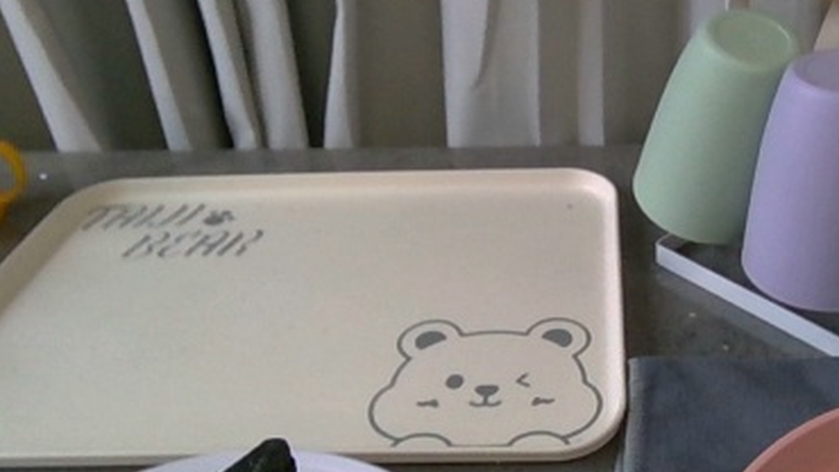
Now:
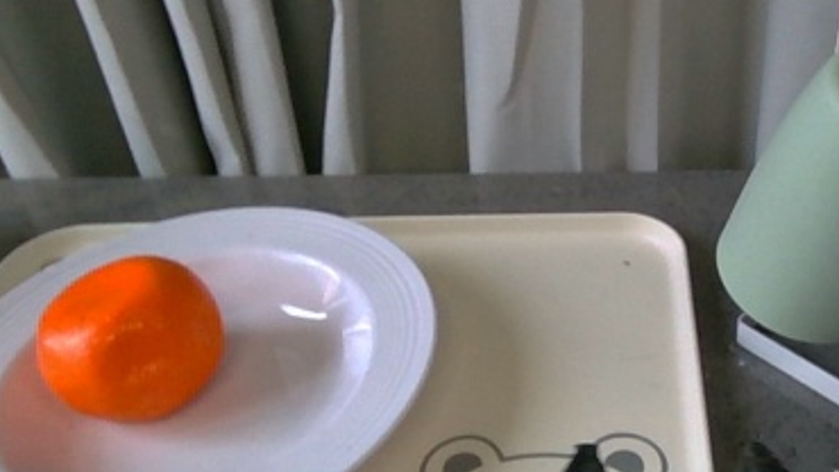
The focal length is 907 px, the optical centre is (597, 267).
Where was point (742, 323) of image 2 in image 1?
[660, 246]
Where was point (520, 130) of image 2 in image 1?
[488, 109]
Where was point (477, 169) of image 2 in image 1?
[453, 143]
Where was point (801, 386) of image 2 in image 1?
[704, 291]
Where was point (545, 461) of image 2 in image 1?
[495, 336]
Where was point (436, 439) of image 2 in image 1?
[411, 322]
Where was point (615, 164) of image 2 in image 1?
[568, 139]
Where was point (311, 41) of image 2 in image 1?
[318, 34]
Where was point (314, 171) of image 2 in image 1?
[316, 145]
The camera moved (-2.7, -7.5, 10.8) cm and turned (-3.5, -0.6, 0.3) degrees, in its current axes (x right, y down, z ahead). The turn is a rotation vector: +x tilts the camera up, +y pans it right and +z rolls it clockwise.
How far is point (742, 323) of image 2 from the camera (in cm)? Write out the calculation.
Same point in image 1: (660, 246)
Lens distortion: small
Without the rotation = (660, 246) rotated by (3.5, 0.6, -0.3) degrees = (670, 190)
Disparity in y = 190 - 323 = -133 px
Pixels from centre = 190 - 267 = -77 px
Depth = (focal length × move down - pixels from centre × move ahead) / disparity = (907 × (-7.5) - (-77) × 10.8) / (-133) = (-6802.5 - (-831.6)) / (-133) = -5970.9 / (-133) = 44.9 cm
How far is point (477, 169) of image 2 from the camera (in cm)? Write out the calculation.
Same point in image 1: (453, 143)
Lens distortion: small
Without the rotation = (453, 143) rotated by (3.5, 0.6, -0.3) degrees = (460, 87)
Disparity in y = 87 - 169 = -82 px
Pixels from centre = 87 - 267 = -180 px
Depth = (focal length × move down - pixels from centre × move ahead) / disparity = (907 × (-7.5) - (-180) × 10.8) / (-82) = (-6802.5 - (-1944)) / (-82) = -4858.5 / (-82) = 59.2 cm
